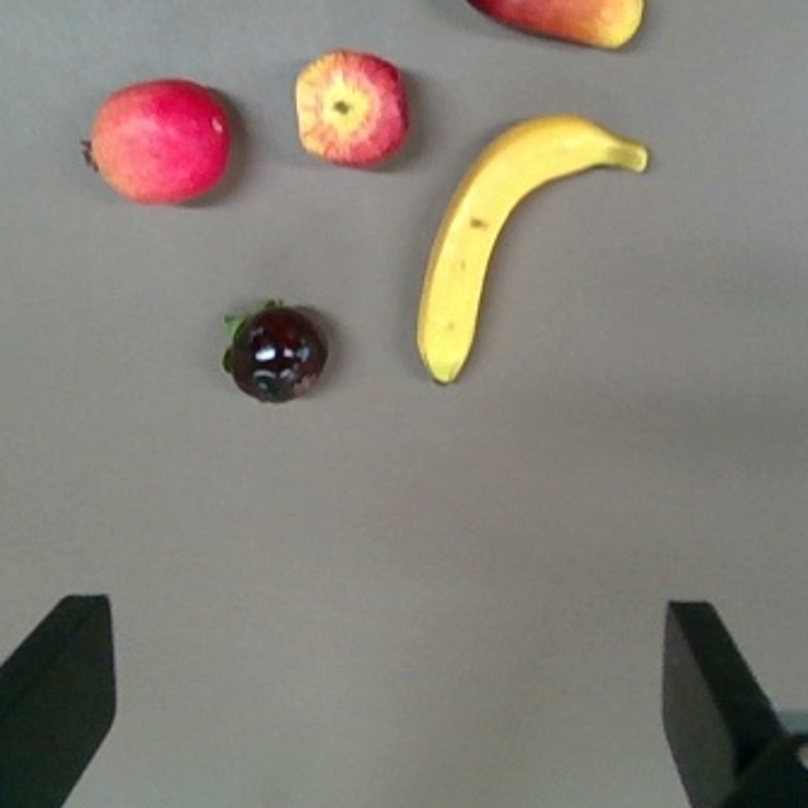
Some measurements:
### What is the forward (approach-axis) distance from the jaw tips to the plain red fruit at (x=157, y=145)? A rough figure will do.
38 cm.

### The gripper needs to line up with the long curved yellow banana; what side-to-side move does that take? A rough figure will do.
My estimate is 7 cm right.

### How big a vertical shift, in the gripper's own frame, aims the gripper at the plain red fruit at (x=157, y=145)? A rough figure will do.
Moving 11 cm up aligns it.

